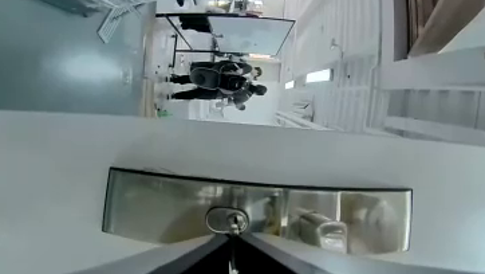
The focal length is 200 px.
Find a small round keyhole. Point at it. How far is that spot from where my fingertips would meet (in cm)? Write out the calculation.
Where the fingertips would meet: pixel (238, 230), depth ≈ 11.0 cm
Small round keyhole: pixel (227, 222), depth ≈ 16.0 cm
Forward = object depth - fingertip depth = 16.0 - 11.0 = 5.0 cm
Right of the fingertips ≈ -0.6 cm
Down from the fingertips ≈ 1.7 cm
Straight-line distance = sqrt(forward^2 + right^2 + down^2) = sqrt(5.0^2 + (-0.6)^2 + 1.7^2) = 5.3 cm
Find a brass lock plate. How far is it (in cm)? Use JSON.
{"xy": [255, 210], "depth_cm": 16.3}
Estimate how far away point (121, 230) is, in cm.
16.7
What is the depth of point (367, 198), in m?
0.17
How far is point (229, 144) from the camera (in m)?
0.18
